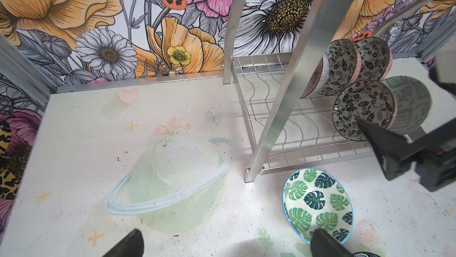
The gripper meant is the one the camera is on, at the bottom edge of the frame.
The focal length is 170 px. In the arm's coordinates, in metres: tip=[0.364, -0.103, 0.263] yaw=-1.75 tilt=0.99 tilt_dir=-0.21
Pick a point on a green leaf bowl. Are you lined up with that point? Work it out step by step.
Green leaf bowl: at (316, 200)
Spot straight below the gripper: (221, 247)
Gap right in the image ≈ 0.190 m
Gap up in the image ≈ 0.074 m
Image right, in the arm's axes = (cos(yaw), sin(yaw)) = (cos(-1.75), sin(-1.75)) = (-0.178, -0.984)
Image up, in the arm's axes = (-sin(yaw), cos(yaw)) = (0.984, -0.178)
Move = gap right × image right + gap up × image up = 0.190 × (-0.178, -0.984) + 0.074 × (0.984, -0.178) = (0.039, -0.200) m
New position = tip + move = (0.364, -0.103) + (0.039, -0.200) = (0.403, -0.303) m
Distance to move = √(0.039² + (-0.200)²) = 0.204 m
Lined up (within 0.02 m)? 0.204 ≥ 0.02, so no
